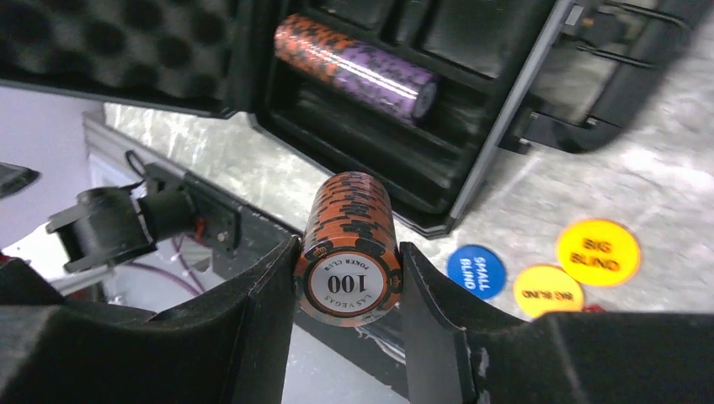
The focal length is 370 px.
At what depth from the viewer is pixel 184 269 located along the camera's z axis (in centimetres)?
55.8

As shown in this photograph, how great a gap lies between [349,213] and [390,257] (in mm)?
24

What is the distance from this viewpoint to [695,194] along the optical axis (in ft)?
0.713

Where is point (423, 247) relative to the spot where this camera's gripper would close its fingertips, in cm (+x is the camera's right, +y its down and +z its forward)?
(5.9, 2.3, 17.9)

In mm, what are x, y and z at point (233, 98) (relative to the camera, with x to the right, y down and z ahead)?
(-115, -90, 321)

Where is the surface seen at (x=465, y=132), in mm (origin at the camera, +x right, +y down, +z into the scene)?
(74, -49, 267)

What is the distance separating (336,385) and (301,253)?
0.372 m

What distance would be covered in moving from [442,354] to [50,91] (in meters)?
0.343

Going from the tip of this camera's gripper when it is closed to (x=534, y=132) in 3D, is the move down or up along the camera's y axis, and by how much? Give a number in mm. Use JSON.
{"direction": "up", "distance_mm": 60}

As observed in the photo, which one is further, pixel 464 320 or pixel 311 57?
pixel 311 57

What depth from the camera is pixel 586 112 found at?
22.1cm

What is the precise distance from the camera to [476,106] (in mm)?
262

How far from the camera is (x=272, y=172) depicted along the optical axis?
41.0 cm

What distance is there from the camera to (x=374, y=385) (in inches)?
15.94

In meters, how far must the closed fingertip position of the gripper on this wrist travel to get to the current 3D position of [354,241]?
0.026

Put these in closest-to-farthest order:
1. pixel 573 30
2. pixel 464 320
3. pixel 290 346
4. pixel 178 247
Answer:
pixel 464 320, pixel 573 30, pixel 290 346, pixel 178 247

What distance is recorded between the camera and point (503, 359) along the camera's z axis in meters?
0.047

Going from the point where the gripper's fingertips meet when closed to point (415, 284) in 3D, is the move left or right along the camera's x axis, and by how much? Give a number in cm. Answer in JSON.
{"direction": "right", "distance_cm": 2.0}

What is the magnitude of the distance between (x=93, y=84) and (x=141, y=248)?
198mm

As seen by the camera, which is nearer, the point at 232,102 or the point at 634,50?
the point at 634,50

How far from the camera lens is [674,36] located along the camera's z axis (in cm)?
19.0

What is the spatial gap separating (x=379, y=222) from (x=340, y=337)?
12.29 inches

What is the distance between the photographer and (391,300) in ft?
0.436

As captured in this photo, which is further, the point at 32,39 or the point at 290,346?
the point at 290,346

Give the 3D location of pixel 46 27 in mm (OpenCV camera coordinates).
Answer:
(-230, -125, 262)

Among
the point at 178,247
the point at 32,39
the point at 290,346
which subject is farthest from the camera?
the point at 178,247
